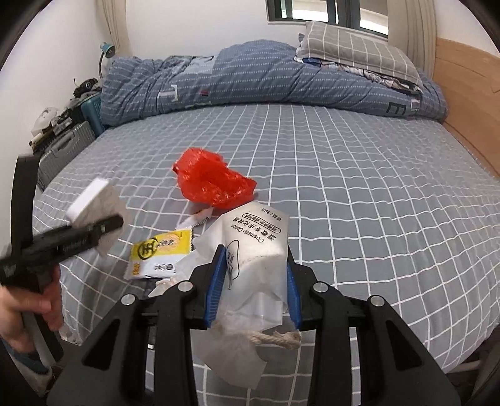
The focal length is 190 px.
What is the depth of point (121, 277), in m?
0.233
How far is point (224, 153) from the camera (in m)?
0.473
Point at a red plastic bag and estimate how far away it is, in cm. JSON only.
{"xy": [205, 179], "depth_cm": 25.8}
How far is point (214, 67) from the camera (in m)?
0.691
